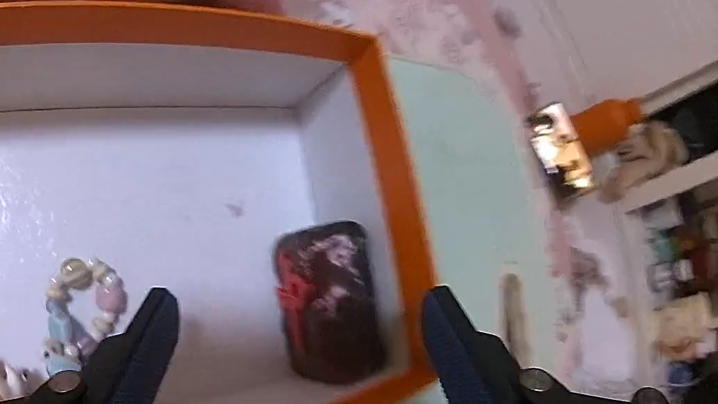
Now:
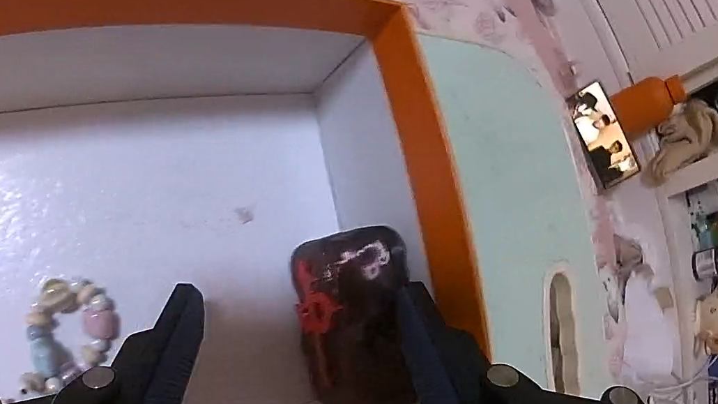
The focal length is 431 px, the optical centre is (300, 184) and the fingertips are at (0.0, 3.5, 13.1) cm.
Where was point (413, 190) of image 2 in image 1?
[381, 196]
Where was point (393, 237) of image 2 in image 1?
[359, 231]
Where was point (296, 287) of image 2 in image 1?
[277, 272]
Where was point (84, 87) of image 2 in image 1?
[99, 93]
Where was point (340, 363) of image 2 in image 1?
[312, 335]
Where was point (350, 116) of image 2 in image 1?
[328, 129]
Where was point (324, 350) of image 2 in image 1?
[299, 324]
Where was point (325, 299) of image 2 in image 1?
[300, 280]
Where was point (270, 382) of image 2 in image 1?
[252, 355]
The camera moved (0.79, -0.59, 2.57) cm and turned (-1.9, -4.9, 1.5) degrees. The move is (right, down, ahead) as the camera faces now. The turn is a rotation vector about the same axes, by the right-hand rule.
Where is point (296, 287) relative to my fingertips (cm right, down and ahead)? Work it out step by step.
Same point in image 1: (277, 272)
Lens distortion: small
Without the rotation = (277, 272) rotated by (1.9, 4.9, -1.5) degrees = (316, 257)
Disparity in y = 257 − 287 = -30 px
Pixels from centre = 257 − 184 = 73 px
Depth = (focal length × move down − pixels from centre × move ahead) / disparity = (431 × (-0.59) − 73 × 2.57) / (-30) = (-254.29 − 187.61) / (-30) = -441.9 / (-30) = 14.7 cm
Right of the camera = (x − centre x) × depth / focal length = (296 − 300) × 14.7 / 431 = -0.1 cm
Down from the camera = (y − centre y) × depth / focal length = (287 − 184) × 14.7 / 431 = 3.5 cm
Offset = (right, down, depth) − fingertips = (-0.1, 3.5, 14.7) − (0.0, 3.5, 13.1) = (-0.1, 0.0, 1.6) cm
Between the fingers? no
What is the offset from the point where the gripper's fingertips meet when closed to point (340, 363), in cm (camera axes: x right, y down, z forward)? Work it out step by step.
Same point in image 1: (312, 335)
Lens distortion: too large to triangulate
Depth by eye ≈ 11.6 cm
Right of the camera ≈ 1.1 cm
Down from the camera ≈ 5.2 cm
Offset = (right, down, depth) − fingertips = (1.1, 5.2, 11.6) − (0.0, 3.5, 13.1) = (1.1, 1.7, -1.5) cm
Between the fingers? maybe
